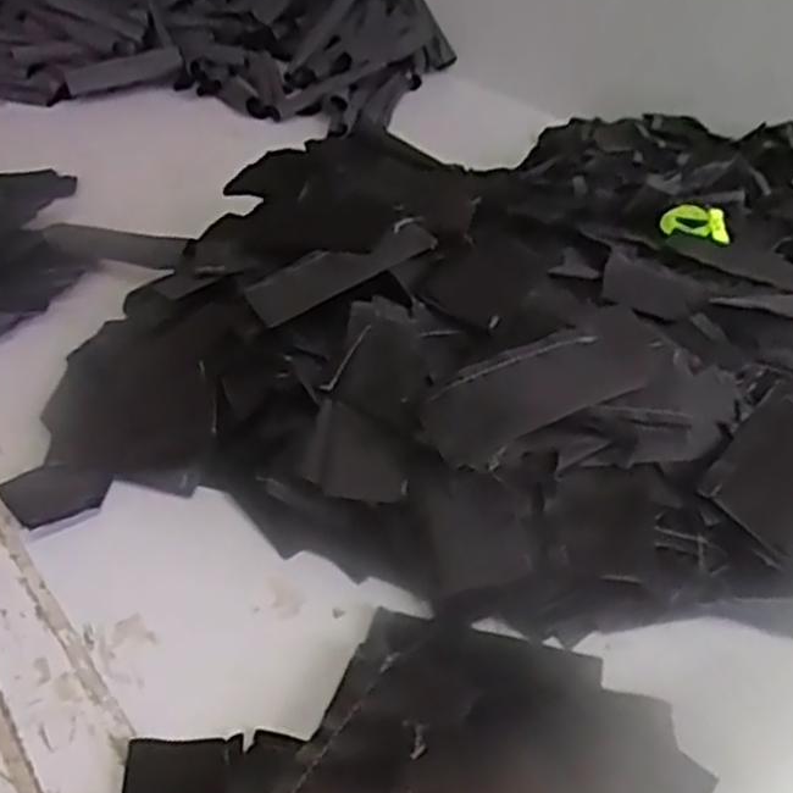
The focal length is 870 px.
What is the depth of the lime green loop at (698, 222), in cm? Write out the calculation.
Edges: (658, 224), (730, 235)
Physical span ~ 5.7 cm
Apparent span = sqrt((730 - 658)**2 + (235 - 224)**2) = 73 px
Distance = focal length * physical span / apparent span = 870 * 5.7 / 73 = 67.9 cm
